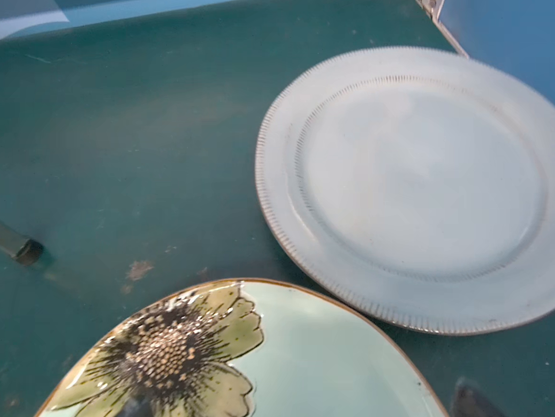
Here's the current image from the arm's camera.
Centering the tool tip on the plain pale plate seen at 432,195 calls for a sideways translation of 0.095 m right.
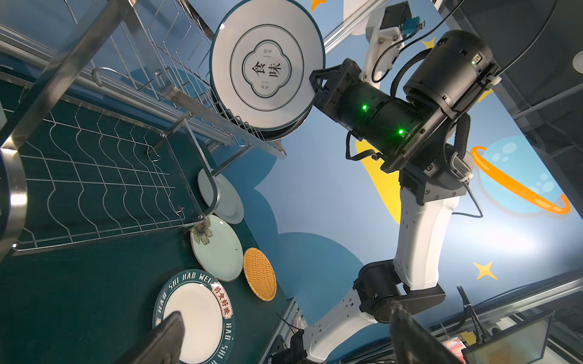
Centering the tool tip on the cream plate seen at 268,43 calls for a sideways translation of 0.032 m left.
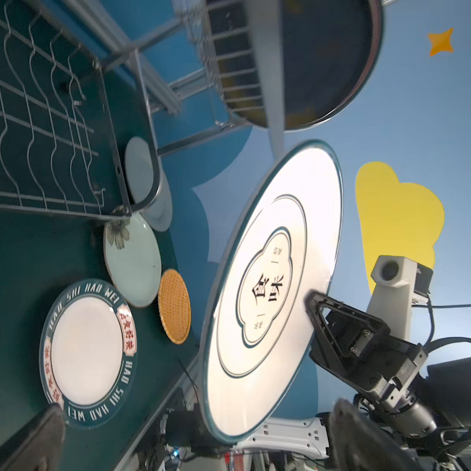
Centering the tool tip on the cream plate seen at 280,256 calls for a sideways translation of 0.063 m right.
